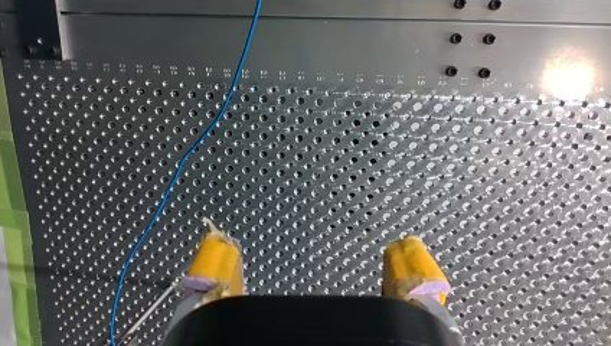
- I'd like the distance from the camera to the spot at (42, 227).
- From where the picture was taken, the spot at (42, 227) is about 56.0 cm away.
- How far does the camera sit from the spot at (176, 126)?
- The spot at (176, 126) appears at a camera distance of 48.7 cm.
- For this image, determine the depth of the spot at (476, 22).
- The spot at (476, 22) is at a depth of 40.2 cm.
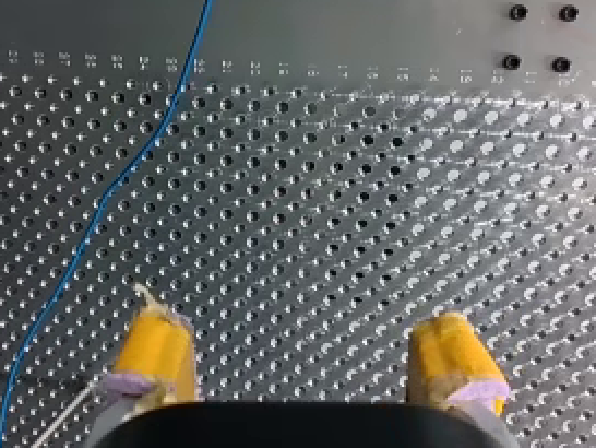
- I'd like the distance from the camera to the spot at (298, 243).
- From where the picture was taken, the spot at (298, 243) is about 48.1 cm away.
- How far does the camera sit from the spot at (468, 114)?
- The spot at (468, 114) appears at a camera distance of 43.5 cm.
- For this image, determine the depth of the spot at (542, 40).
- The spot at (542, 40) is at a depth of 41.5 cm.
